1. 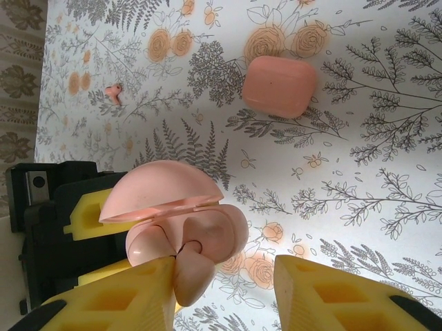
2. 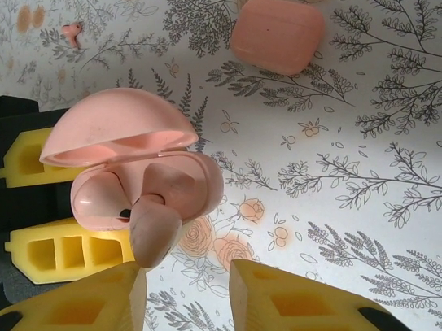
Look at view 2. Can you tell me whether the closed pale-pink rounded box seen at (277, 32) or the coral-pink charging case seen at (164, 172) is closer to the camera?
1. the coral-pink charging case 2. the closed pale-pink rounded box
1
